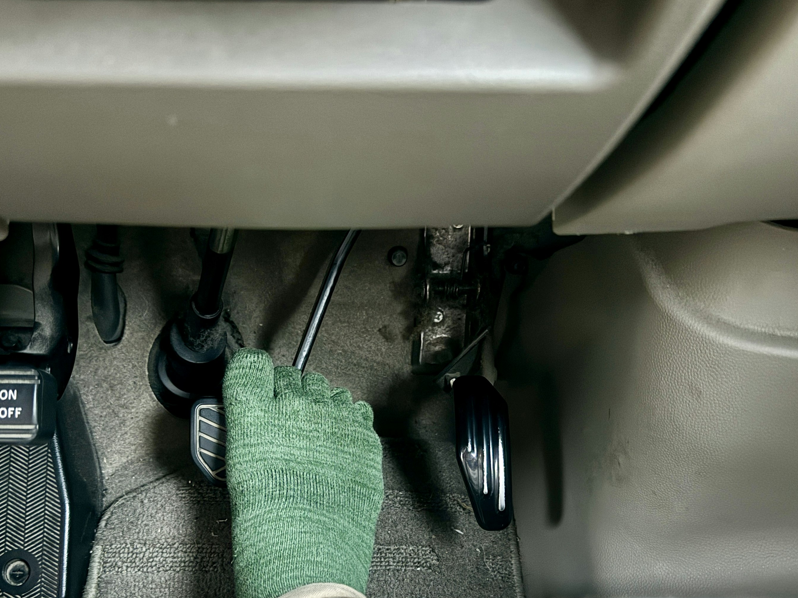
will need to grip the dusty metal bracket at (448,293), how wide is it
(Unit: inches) Probably around 1.8 in.
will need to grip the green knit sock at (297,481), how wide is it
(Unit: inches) Probably around 4.0 in.
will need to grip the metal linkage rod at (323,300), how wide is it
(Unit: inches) Probably around 0.3 in.
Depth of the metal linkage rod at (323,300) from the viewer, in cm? Looks like 72.5 cm.
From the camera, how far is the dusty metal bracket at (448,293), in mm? 768 mm.
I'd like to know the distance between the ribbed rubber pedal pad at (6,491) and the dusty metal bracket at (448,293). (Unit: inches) 13.7 in
